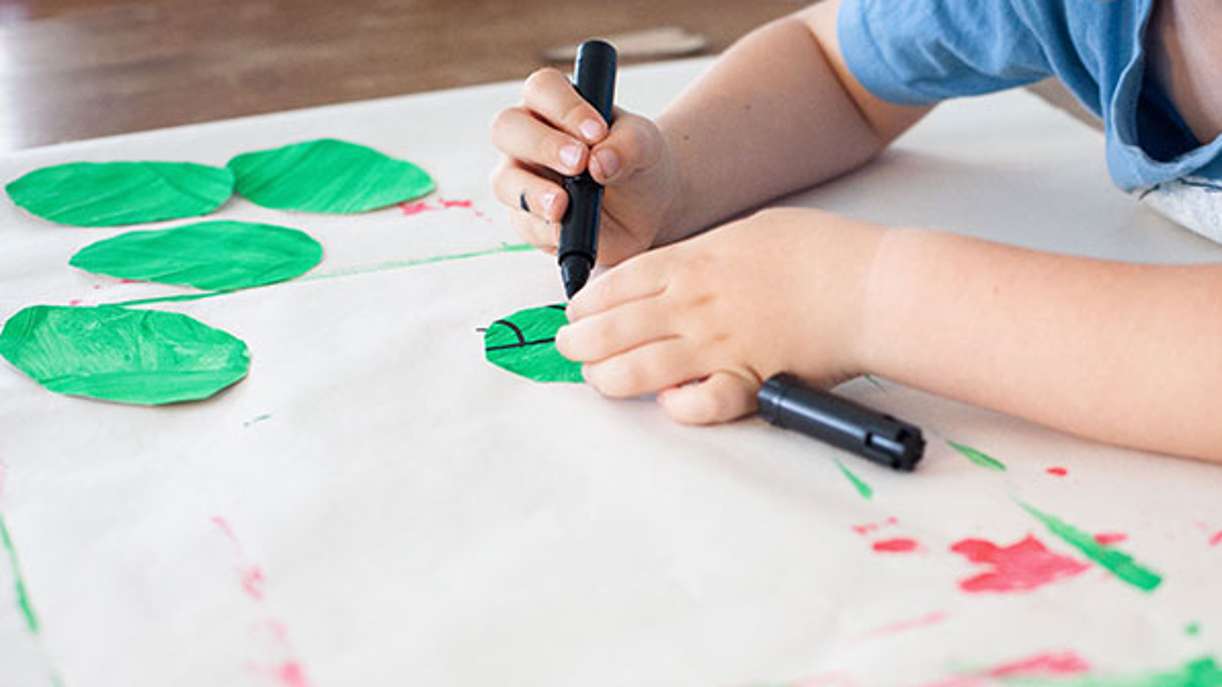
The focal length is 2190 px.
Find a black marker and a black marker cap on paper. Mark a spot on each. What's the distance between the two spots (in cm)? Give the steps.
Black marker: pixel (585, 183), depth ≈ 73.6 cm
Black marker cap on paper: pixel (839, 423), depth ≈ 64.1 cm
Difference across the image ≈ 12.0 cm
Depth difference = 73.6 − 64.1 = 9.5 cm
Total distance = √(difference across the image² + depth difference²) = √(12.0² + 9.5²) = 15.3 cm
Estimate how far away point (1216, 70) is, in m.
0.75
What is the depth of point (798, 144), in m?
0.82
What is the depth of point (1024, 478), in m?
0.64
